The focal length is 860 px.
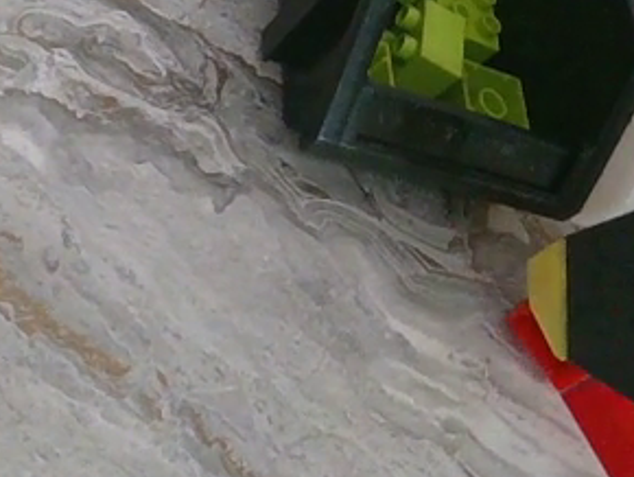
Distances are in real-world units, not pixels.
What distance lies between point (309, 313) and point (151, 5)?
0.12 metres

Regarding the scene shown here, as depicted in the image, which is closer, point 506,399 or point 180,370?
point 180,370

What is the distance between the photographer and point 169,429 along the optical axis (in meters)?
0.24

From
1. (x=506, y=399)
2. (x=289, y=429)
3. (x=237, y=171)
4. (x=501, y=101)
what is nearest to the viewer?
(x=289, y=429)

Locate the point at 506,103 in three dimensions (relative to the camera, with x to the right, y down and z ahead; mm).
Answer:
(75, -54, 359)

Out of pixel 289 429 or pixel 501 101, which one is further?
pixel 501 101

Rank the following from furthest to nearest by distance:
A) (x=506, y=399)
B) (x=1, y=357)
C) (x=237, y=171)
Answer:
(x=506, y=399) > (x=237, y=171) > (x=1, y=357)

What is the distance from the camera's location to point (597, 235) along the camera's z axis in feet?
0.81

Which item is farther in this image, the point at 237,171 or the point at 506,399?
the point at 506,399

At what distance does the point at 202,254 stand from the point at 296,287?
0.116ft

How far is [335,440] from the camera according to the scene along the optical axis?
0.28 m

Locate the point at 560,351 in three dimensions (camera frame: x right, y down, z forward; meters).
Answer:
(0.069, 0.032, 0.263)

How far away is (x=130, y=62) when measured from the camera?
0.952 feet

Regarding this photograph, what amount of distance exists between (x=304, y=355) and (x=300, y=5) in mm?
121

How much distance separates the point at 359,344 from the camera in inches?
11.68

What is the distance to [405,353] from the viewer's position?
30.7 cm

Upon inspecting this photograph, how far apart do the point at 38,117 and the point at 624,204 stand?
22.1 cm

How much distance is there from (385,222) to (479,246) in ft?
0.15

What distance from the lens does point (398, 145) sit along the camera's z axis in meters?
0.30

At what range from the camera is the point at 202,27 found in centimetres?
31.6

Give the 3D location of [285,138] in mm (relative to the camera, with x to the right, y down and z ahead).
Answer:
(-12, -37, 316)

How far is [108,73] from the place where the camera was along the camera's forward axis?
0.28 metres

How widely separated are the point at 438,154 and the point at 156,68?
0.337ft
